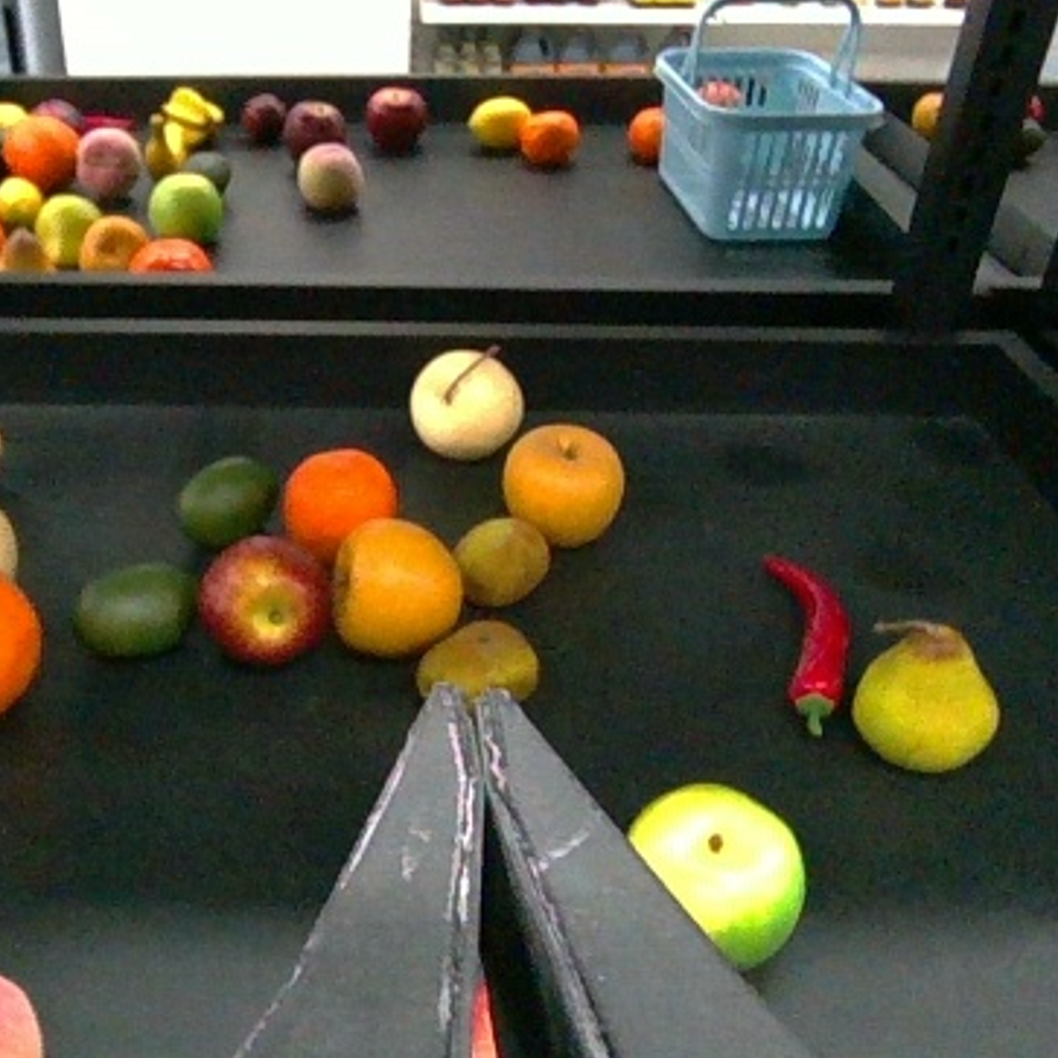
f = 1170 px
Q: I need the width of the cream apple @ 467,406. (Unit: meters) No need to be exact. Tell me briefly.
A: Width-wise, the cream apple @ 467,406 comes in at 0.09m.
Q: depth from camera for the small blue basket
(Unit: meters) No need to be exact. Tell me briefly.
A: The scene depth at the small blue basket is 1.29m.
Q: From the camera's point of view, which is nearer: the green apple @ 715,870 or the pear? Answer in a sentence.
A: Out of the green apple @ 715,870 and the pear, closest to the camera is the green apple.
Q: checking depth order, the red chilli or the cream apple @ 467,406 nearer the camera? Answer in a sentence.
A: Between the red chilli and the cream apple @ 467,406, the one more in the foreground is the red chilli.
